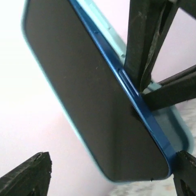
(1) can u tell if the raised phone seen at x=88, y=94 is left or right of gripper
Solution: Left
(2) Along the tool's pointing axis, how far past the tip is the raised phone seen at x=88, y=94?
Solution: 4 cm
